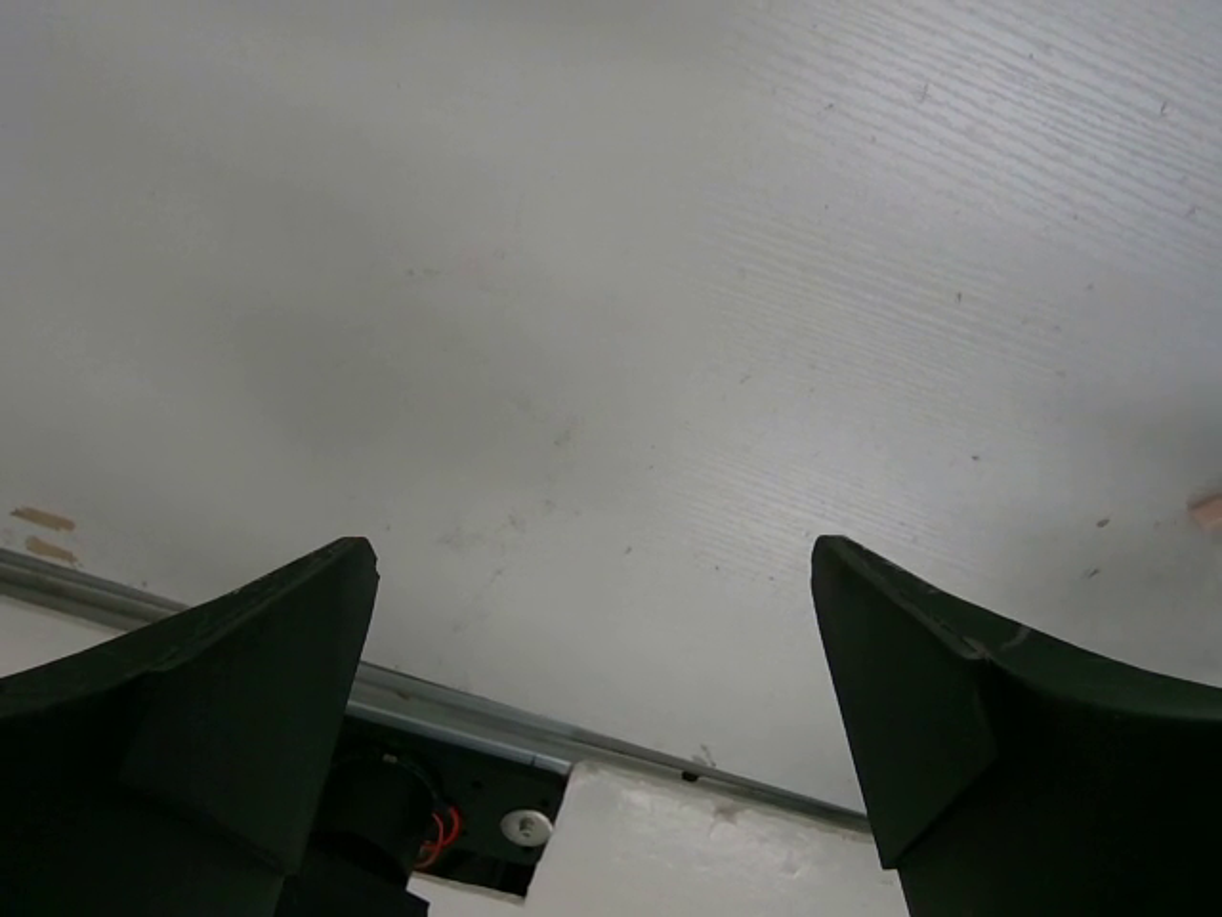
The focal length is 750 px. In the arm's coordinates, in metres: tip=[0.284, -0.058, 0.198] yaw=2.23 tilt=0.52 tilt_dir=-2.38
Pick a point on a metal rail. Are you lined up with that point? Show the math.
Metal rail: pixel (405, 702)
Spot straight below the gripper: (628, 348)
Error right in the picture ≈ -0.124 m
Error up in the picture ≈ -0.199 m
Picture right, in the arm's axes = (cos(yaw), sin(yaw)) = (cos(2.23), sin(2.23)) = (-0.612, 0.790)
Picture up, in the arm's axes = (-sin(yaw), cos(yaw)) = (-0.790, -0.612)
Move = error right × picture right + error up × picture up = -0.124 × (-0.612, 0.790) + (-0.199) × (-0.790, -0.612) = (0.233, 0.024) m
Target = tip + move = (0.284, -0.058) + (0.233, 0.024) = (0.517, -0.034) m
Length of the move = √(0.233² + 0.024²) = 0.234 m
Lined up (within 0.02 m)? 0.234 ≥ 0.02, so no
